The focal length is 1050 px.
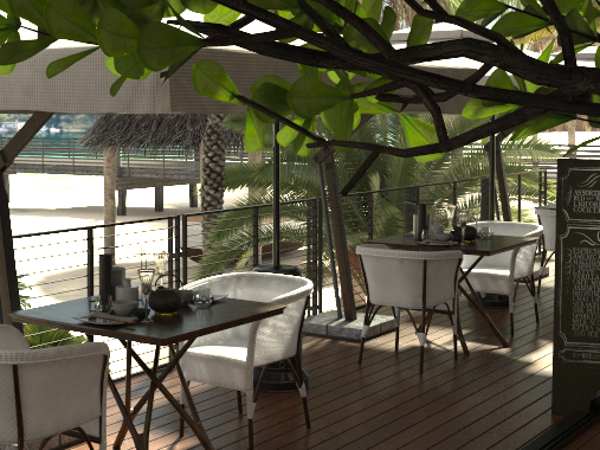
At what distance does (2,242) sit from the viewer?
526cm

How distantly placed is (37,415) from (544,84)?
3.86 m

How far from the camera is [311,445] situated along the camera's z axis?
5.36 m

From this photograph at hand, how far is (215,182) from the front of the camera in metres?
14.6

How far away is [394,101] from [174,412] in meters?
5.58

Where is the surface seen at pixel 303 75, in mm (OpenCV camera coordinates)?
(2, -65, 454)

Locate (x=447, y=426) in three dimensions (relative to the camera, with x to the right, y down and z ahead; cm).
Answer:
(77, 106, 574)

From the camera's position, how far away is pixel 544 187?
506 inches

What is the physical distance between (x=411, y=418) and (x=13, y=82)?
3246mm

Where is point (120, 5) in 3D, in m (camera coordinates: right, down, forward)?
(-0.07, -0.09, 0.41)

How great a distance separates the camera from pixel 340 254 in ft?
26.7

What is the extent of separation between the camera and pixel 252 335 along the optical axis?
203 inches

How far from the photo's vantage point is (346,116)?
17.4 inches

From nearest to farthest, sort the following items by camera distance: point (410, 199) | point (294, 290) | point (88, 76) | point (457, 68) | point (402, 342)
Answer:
point (88, 76) < point (457, 68) < point (294, 290) < point (402, 342) < point (410, 199)

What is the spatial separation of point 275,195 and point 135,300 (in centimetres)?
173

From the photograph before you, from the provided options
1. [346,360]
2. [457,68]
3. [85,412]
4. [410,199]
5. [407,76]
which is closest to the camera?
[407,76]

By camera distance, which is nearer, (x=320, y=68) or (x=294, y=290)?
(x=320, y=68)

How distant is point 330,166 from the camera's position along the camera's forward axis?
8.12 metres

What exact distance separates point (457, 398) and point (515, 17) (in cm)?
601

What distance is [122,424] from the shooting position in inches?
202

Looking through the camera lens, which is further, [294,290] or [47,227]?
[47,227]

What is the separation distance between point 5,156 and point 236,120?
29.7 feet

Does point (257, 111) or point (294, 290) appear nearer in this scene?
point (257, 111)
